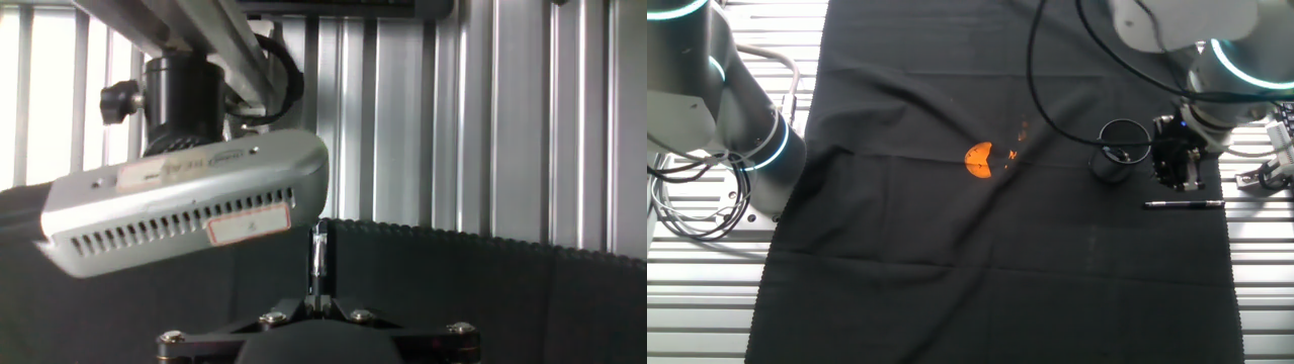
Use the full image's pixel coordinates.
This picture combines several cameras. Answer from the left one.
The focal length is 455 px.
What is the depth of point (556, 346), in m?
0.30
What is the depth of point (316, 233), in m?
0.30
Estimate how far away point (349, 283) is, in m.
0.30
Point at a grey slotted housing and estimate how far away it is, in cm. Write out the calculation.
Location: (182, 207)
Opposite edges: (44, 234), (327, 167)
Span in the image = sqrt((327 - 44)^2 + (234 - 167)^2) = 291 px
True span: about 7.8 cm
Depth = focal length * true span / span in the image = 455 * 7.8 / 291 = 12.2 cm
